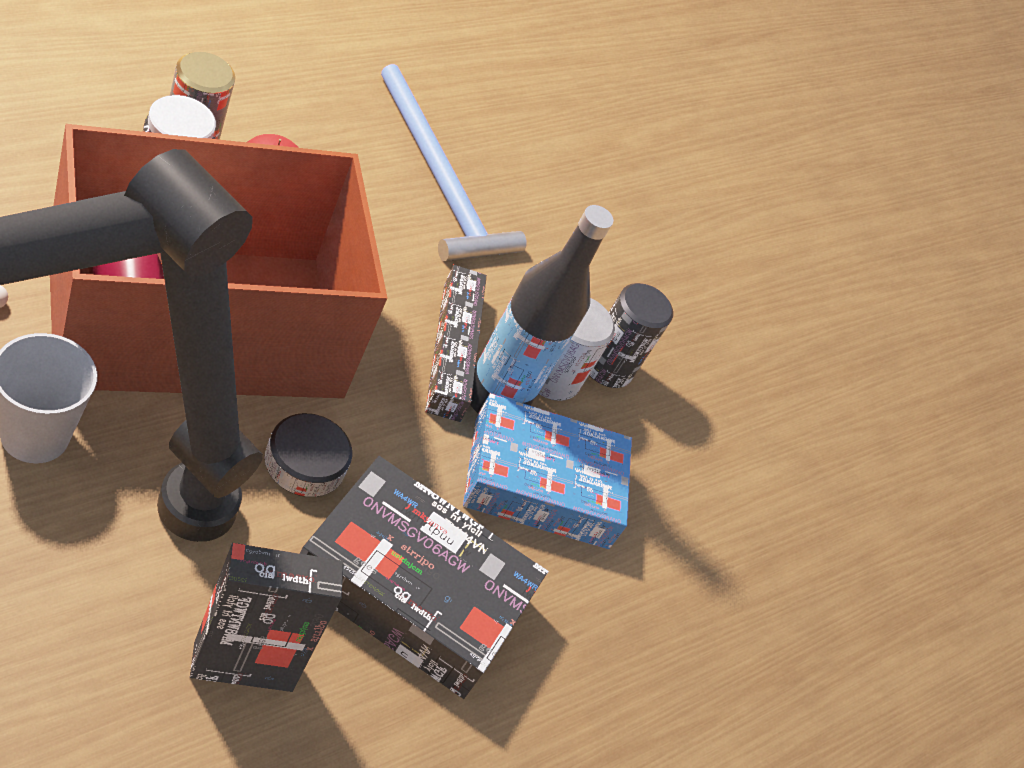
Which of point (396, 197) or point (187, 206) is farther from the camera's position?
point (396, 197)

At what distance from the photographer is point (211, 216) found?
3.016ft

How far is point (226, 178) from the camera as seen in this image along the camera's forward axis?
1497mm

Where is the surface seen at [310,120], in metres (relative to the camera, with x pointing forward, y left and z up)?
(1.776, 0.252, 0.330)

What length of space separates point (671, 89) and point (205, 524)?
107.2 centimetres

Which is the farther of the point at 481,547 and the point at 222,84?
the point at 222,84

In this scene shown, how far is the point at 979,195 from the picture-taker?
2198 mm

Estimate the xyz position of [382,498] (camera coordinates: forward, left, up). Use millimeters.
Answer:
(1395, 127, -113)

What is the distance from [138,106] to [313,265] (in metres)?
0.297

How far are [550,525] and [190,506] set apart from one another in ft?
1.259

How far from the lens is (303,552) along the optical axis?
4.382 ft

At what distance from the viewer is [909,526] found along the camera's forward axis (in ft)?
5.608

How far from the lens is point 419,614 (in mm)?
1330

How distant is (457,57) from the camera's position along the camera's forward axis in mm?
1956

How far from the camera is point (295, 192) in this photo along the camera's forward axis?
1.536 metres

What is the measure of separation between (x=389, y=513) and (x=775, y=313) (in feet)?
2.296
